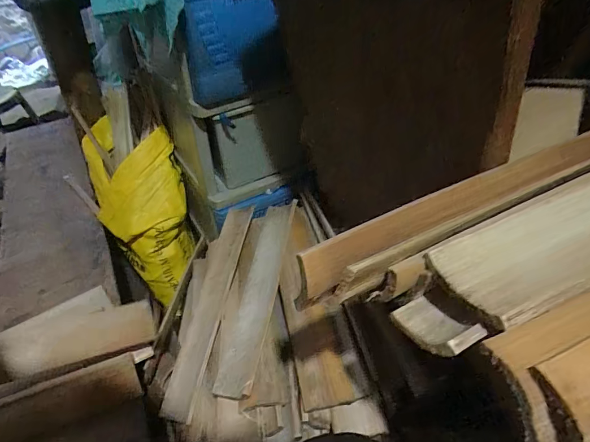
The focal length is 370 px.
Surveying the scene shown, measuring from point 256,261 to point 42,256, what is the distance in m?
0.575

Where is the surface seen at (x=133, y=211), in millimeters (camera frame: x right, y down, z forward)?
(-400, -24, 866)

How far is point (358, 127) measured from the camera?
2.508 ft

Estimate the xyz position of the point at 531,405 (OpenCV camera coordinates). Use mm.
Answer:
(129, 102, 217)

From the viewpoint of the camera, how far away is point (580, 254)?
28.3 cm

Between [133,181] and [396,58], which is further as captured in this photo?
[133,181]

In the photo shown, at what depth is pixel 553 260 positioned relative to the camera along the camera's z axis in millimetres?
283

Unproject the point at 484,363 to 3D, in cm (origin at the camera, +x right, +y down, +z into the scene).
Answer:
(27.4, 20.9, 56.9)

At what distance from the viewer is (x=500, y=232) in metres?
0.306

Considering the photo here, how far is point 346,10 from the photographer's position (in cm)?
45.5

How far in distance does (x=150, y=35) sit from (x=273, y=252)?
463mm

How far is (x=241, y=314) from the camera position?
0.635 meters

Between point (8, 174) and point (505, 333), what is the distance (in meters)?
1.425

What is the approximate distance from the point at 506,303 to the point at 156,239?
77.0cm

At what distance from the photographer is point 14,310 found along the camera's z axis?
70.0 cm

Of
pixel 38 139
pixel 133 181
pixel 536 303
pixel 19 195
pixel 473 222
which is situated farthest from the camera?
pixel 38 139

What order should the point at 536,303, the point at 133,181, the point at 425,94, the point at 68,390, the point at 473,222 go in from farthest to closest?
the point at 133,181 → the point at 425,94 → the point at 68,390 → the point at 473,222 → the point at 536,303

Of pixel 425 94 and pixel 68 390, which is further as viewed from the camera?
pixel 425 94

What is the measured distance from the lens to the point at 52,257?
84.0 centimetres

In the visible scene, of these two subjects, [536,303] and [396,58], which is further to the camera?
[396,58]

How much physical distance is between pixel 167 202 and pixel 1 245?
1.523 ft

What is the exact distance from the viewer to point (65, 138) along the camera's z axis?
1236 millimetres

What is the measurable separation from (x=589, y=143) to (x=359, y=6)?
0.948 feet
